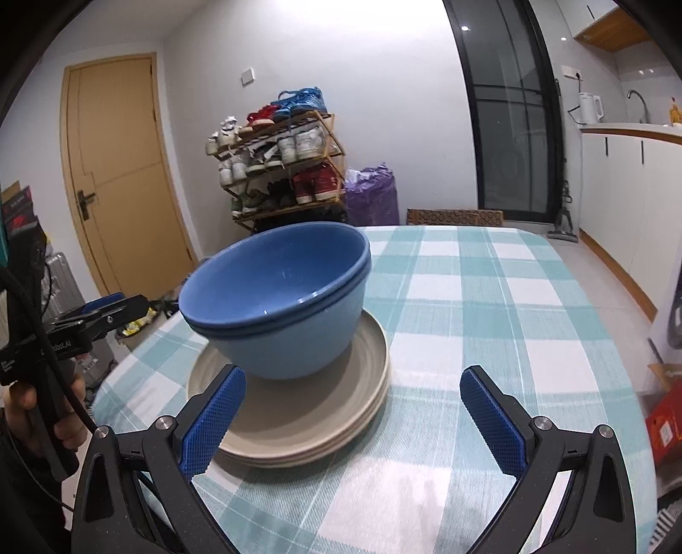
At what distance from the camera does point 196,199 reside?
5.781ft

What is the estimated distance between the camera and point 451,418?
0.188m

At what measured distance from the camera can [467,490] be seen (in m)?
0.130

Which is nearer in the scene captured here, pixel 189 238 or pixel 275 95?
pixel 275 95

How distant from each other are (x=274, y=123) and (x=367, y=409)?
49.30 inches

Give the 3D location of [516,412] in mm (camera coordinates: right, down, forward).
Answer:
(54, 39, 68)

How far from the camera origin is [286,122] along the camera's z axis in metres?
0.969

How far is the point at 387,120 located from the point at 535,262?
105.8 centimetres

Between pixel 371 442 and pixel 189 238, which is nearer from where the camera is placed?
pixel 371 442

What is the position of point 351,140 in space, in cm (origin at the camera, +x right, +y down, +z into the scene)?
(-1.2, -79.4, 117.7)

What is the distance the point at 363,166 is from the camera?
4.055ft

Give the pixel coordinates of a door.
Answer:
[119, 170]

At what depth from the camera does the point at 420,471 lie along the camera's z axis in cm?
15.2

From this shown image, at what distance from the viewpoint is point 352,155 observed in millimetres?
1223

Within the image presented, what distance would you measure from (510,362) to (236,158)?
4.607 ft

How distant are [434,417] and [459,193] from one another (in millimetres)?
1227

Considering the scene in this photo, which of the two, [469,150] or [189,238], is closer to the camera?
[469,150]

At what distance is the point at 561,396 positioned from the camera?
0.554ft
